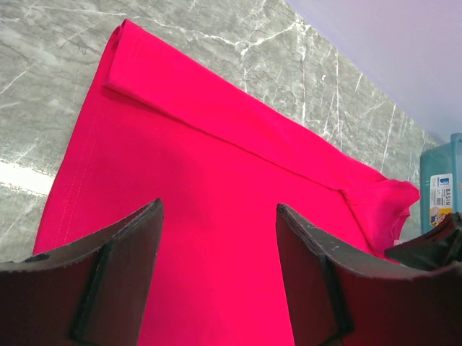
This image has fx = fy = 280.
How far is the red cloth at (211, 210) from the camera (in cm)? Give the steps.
True size: about 33.2 cm
Opposite edges: (141, 332), (270, 108)
Apparent size = sqrt((270 - 141)^2 + (332 - 108)^2) = 258 px
Depth = focal length * true size / apparent size = 280 * 33.2 / 258 = 36.0 cm
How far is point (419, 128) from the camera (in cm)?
76.2
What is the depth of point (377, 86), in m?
0.656
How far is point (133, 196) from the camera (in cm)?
29.8
